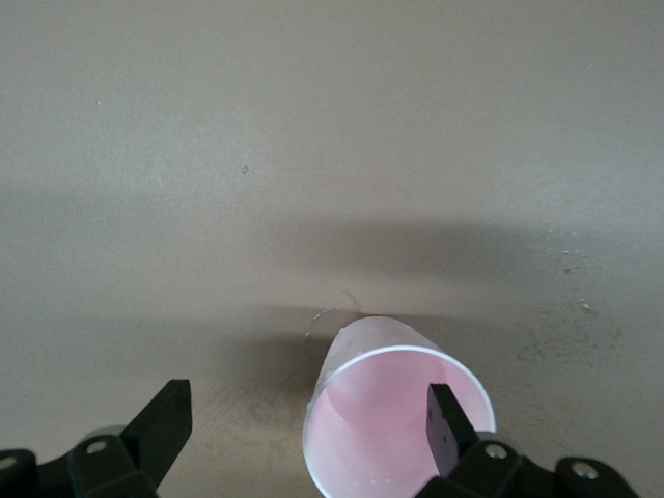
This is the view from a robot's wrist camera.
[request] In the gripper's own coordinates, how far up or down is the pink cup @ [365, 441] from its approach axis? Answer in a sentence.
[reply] The gripper's vertical error to the pink cup @ [365, 441], expressed in its own frame, is 1.6 in down.
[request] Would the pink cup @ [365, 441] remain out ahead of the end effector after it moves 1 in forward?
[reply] Yes
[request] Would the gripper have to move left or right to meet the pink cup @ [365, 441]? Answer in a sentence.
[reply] The pink cup @ [365, 441] is positioned to the gripper's right.
